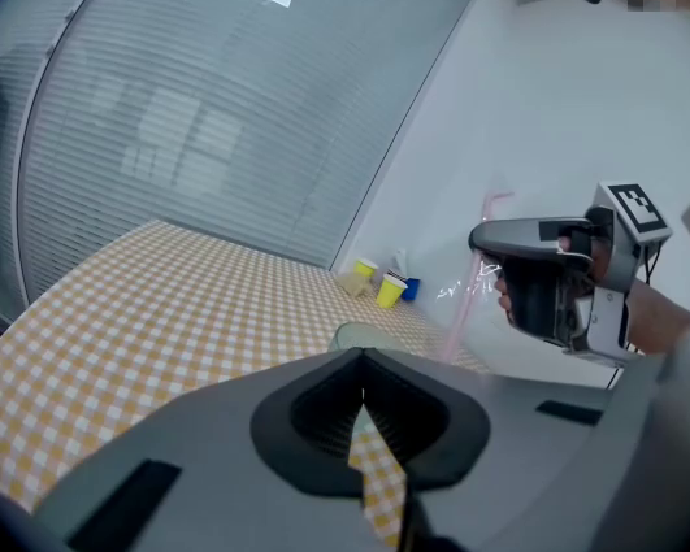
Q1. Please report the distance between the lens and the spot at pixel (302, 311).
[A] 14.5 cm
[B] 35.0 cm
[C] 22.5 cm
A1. B

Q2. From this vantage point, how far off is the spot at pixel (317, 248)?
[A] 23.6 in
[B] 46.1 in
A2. A

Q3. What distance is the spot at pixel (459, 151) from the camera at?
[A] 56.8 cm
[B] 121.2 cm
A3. A

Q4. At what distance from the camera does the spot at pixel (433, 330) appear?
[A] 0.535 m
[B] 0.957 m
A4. A

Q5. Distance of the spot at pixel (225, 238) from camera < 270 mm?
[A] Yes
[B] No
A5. B

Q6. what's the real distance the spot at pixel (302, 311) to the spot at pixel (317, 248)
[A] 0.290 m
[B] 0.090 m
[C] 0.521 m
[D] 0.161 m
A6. A

